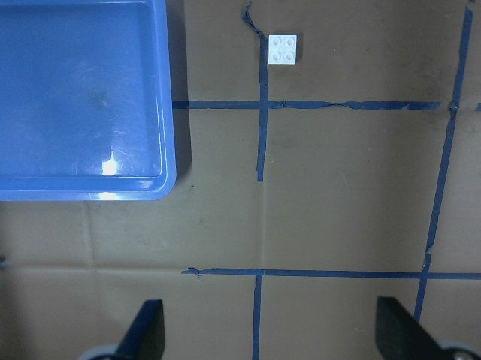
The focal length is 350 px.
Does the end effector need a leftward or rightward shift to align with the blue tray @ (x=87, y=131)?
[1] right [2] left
2
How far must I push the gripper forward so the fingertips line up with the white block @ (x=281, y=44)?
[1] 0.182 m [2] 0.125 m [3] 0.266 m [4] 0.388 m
3
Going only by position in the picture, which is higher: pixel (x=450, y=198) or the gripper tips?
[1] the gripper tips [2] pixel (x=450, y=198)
2
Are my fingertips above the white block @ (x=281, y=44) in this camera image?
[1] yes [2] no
2
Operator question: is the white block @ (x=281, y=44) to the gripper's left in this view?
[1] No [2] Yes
1
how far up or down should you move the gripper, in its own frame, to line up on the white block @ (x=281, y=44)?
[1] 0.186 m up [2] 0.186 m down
1
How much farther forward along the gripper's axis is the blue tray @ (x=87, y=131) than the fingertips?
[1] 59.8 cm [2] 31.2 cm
2
